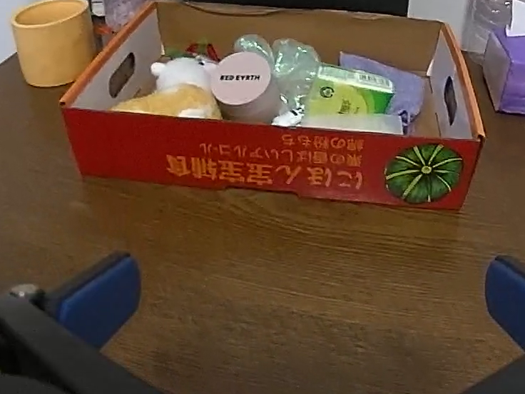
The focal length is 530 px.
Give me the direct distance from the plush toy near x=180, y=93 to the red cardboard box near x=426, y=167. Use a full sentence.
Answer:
Measured in 3D, the distance from the plush toy near x=180, y=93 to the red cardboard box near x=426, y=167 is 20.4 cm.
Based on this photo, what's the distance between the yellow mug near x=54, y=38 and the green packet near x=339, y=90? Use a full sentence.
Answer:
A string stretched from the yellow mug near x=54, y=38 to the green packet near x=339, y=90 would measure 32.3 cm.
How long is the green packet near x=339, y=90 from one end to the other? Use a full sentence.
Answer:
At its longest, the green packet near x=339, y=90 measures roughly 6.6 cm.
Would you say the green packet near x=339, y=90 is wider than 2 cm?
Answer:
Yes.
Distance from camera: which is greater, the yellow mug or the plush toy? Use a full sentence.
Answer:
From the camera's viewpoint, the farther of the yellow mug and the plush toy is the yellow mug.
